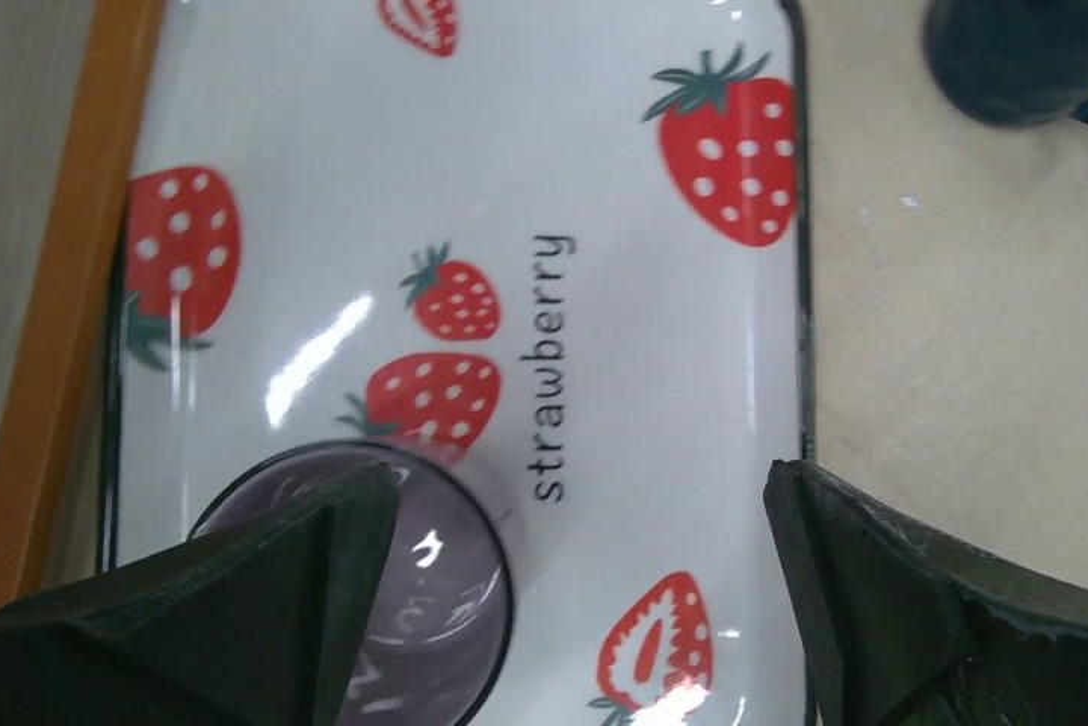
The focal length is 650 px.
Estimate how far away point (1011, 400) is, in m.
0.278
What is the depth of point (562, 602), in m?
0.257
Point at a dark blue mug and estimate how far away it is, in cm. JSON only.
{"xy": [1029, 56], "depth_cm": 24.8}
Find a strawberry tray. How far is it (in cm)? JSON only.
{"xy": [464, 256], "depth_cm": 26.2}
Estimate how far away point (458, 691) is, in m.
0.212
